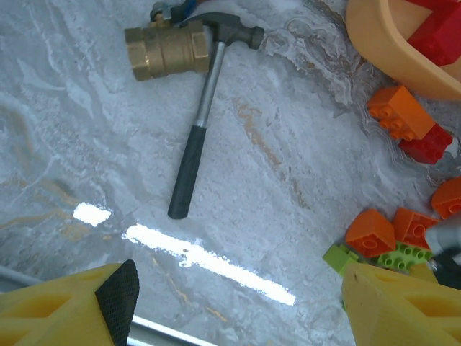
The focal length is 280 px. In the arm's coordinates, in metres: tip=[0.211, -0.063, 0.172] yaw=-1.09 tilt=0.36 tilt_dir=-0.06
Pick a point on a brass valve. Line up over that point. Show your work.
Brass valve: pixel (164, 50)
Spot straight below the gripper: (203, 188)
Offset right in the picture ≈ -0.027 m
Offset up in the picture ≈ 0.106 m
Picture right, in the arm's axes = (cos(yaw), sin(yaw)) = (cos(-1.09), sin(-1.09)) = (0.462, -0.887)
Picture up, in the arm's axes = (-sin(yaw), cos(yaw)) = (0.887, 0.462)
Move = offset right × picture right + offset up × picture up = -0.027 × (0.462, -0.887) + 0.106 × (0.887, 0.462) = (0.082, 0.073) m
New position = tip + move = (0.211, -0.063) + (0.082, 0.073) = (0.293, 0.010) m
Distance to move = √(0.082² + 0.073²) = 0.110 m
Lined up to begin with (within 0.02 m)? 0.110 ≥ 0.02, so no
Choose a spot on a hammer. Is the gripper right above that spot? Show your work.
Hammer: pixel (196, 122)
Spot straight below the gripper: (203, 188)
Offset right in the picture ≈ -0.005 m
Offset up in the picture ≈ 0.057 m
Picture right, in the arm's axes = (cos(yaw), sin(yaw)) = (cos(-1.09), sin(-1.09)) = (0.462, -0.887)
Picture up, in the arm's axes = (-sin(yaw), cos(yaw)) = (0.887, 0.462)
Move = offset right × picture right + offset up × picture up = -0.005 × (0.462, -0.887) + 0.057 × (0.887, 0.462) = (0.048, 0.031) m
New position = tip + move = (0.211, -0.063) + (0.048, 0.031) = (0.259, -0.032) m
Distance to move = √(0.048² + 0.031²) = 0.057 m
Lined up (within 0.02 m)? 0.057 ≥ 0.02, so no
